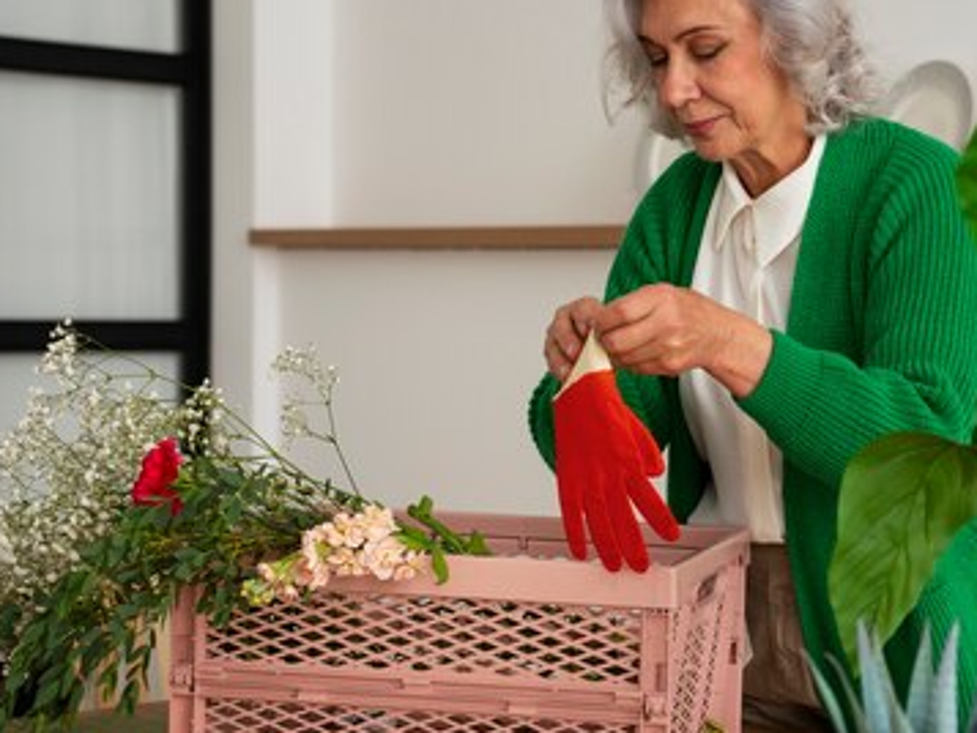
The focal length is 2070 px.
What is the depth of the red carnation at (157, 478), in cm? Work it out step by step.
Edge pixels: (173, 437), (173, 510)
True size ≈ 6.0 cm
Size in the image = 510 - 437 = 73 px
Depth = focal length × true size / size in the image = 2070 × 6.0 / 73 = 170.1 cm
